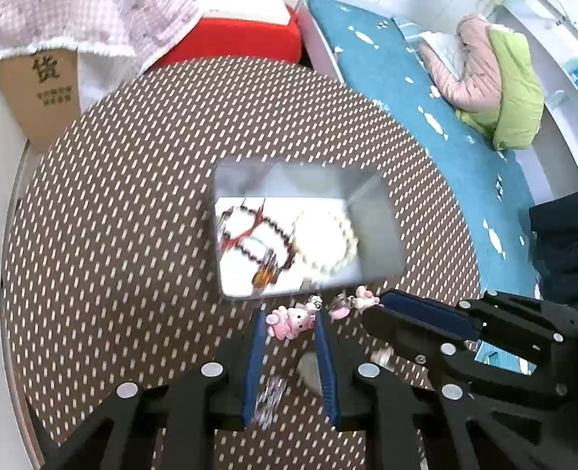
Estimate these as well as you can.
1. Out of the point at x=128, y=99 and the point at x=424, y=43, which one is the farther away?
The point at x=424, y=43.
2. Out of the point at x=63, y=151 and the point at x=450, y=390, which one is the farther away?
The point at x=63, y=151.
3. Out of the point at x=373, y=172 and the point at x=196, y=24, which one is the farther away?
The point at x=196, y=24.
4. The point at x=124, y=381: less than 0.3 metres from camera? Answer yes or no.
Yes.
